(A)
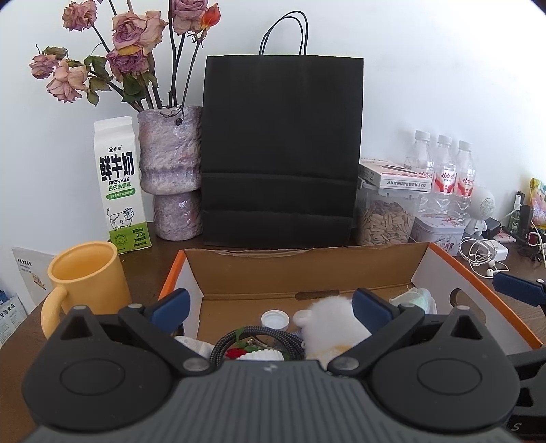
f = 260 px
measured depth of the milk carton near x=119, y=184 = 36 centimeters.
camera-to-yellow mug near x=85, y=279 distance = 20 centimeters.
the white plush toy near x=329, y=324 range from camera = 16 centimeters.
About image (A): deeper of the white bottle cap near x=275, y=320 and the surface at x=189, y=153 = The surface at x=189, y=153.
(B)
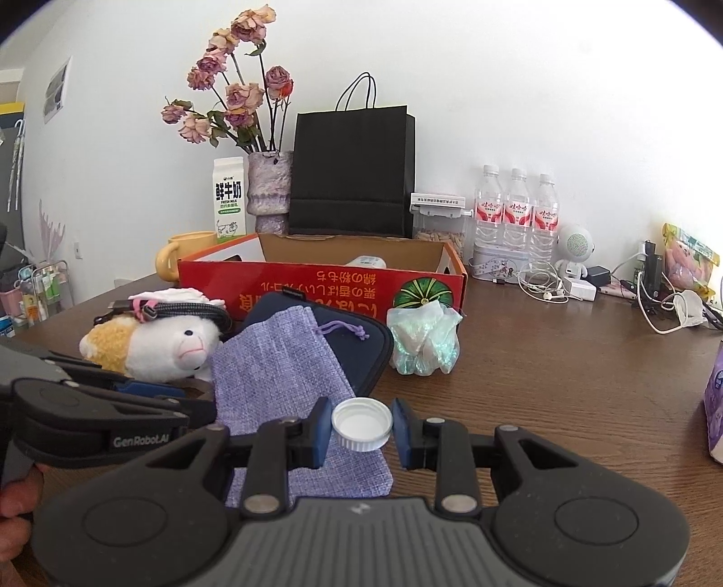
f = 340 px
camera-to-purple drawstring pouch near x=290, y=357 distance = 23 centimeters.
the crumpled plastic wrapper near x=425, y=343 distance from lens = 25 centimeters.
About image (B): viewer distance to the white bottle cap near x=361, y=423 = 13 centimeters.
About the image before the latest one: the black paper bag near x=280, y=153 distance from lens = 39 centimeters.
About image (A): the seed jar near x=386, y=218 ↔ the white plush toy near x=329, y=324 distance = 30 centimeters.
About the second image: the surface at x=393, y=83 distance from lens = 63 centimeters.
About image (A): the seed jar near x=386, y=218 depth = 41 centimeters.
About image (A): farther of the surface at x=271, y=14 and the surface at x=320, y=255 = The surface at x=271, y=14.
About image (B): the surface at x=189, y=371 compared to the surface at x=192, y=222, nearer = The surface at x=189, y=371.
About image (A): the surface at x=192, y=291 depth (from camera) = 27 centimeters.
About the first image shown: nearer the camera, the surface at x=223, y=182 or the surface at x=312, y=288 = The surface at x=312, y=288.
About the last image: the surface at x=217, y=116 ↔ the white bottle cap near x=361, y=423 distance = 82 centimeters.
